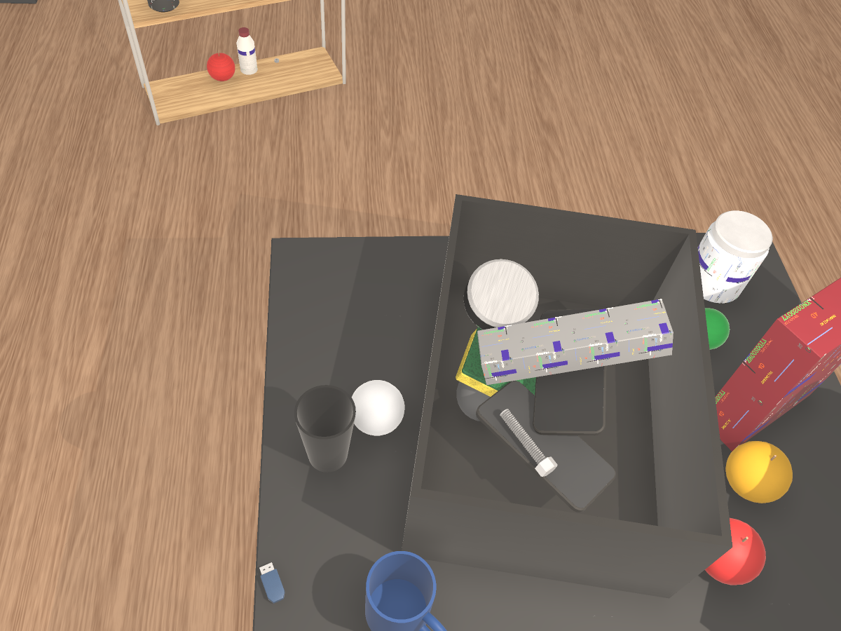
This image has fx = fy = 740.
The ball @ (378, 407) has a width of 2 in.
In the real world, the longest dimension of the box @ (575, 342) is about 8 in.
